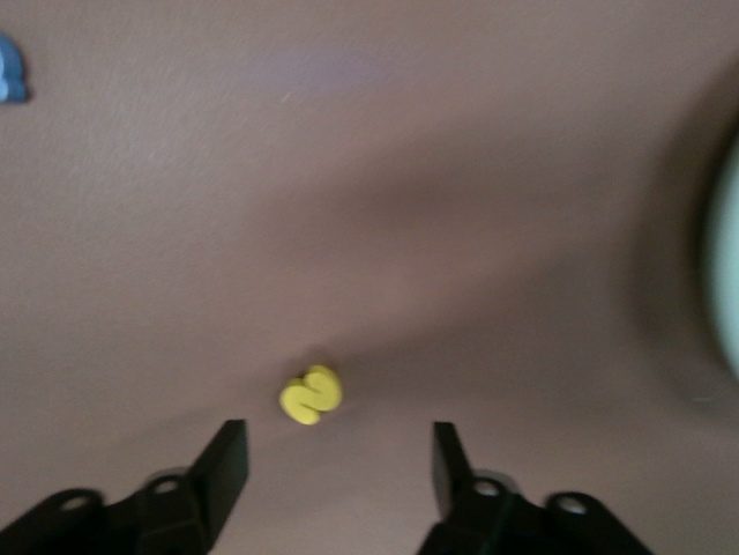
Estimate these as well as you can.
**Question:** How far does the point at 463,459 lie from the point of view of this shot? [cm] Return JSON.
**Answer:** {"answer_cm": 12.8}

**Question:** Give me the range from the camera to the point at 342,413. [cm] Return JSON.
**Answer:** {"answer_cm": 20.3}

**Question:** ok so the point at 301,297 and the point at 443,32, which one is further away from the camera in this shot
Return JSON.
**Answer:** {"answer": "point at 301,297"}

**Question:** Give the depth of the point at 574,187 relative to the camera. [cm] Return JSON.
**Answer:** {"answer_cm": 17.9}

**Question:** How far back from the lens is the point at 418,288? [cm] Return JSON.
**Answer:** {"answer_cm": 18.8}

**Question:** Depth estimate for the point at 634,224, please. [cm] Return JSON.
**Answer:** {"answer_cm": 18.3}

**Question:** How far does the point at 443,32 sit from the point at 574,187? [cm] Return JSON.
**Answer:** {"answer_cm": 7.8}

